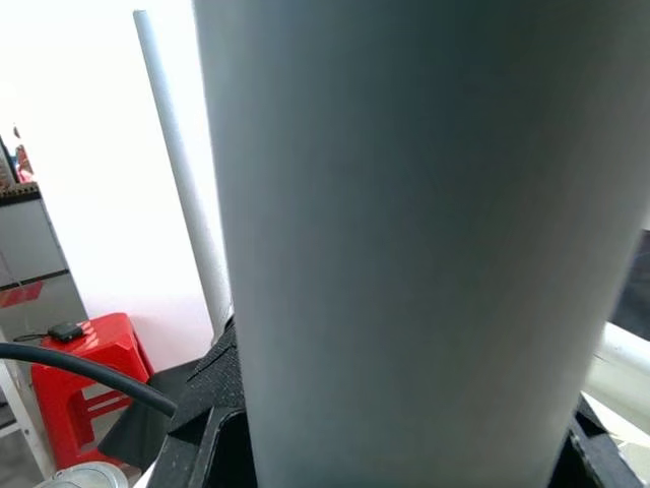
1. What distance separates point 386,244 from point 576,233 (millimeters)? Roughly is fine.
~20 millimeters
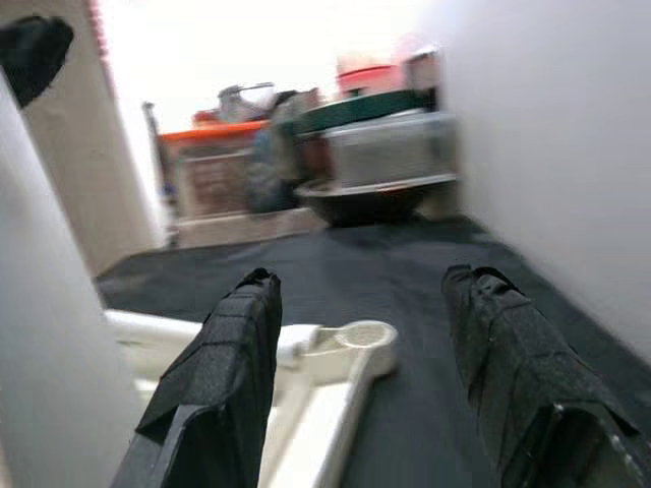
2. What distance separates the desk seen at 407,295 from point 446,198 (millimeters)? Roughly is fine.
~440 millimeters
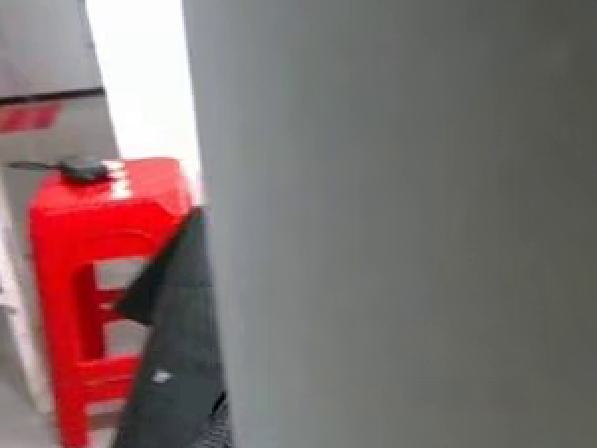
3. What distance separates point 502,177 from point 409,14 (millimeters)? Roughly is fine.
~9 millimeters
